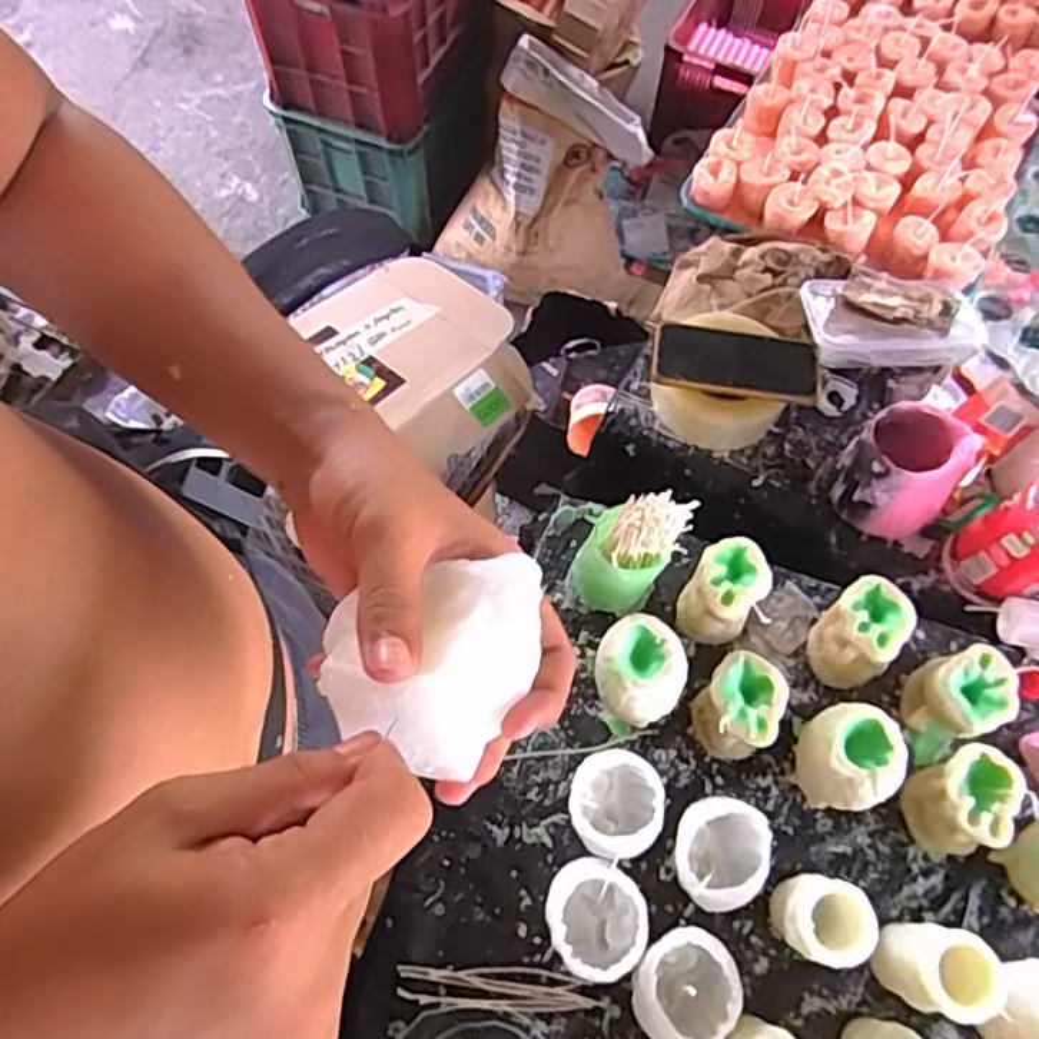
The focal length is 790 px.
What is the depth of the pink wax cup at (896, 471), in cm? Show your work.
Edge pixels: (943, 410), (858, 529)
Actual span ≈ 13.4 cm
Apparent span = √((943 − 858)² + (529 − 410)²) = 146 px
Depth = focal length × actual span / apparent span = 790 × 13.4 / 146 = 72.5 cm
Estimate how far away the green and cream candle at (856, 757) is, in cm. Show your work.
Edge pixels: (794, 757), (908, 757)
Actual span ≈ 9.1 cm
Apparent span = 908 − 794 = 114 px
Depth = focal length × actual span / apparent span = 790 × 9.1 / 114 = 63.1 cm
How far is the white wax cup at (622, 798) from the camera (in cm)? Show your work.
Edge pixels: (615, 748), (615, 861)
Actual span ≈ 8.7 cm
Apparent span = 861 − 748 = 113 px
Depth = focal length × actual span / apparent span = 790 × 8.7 / 113 = 60.8 cm
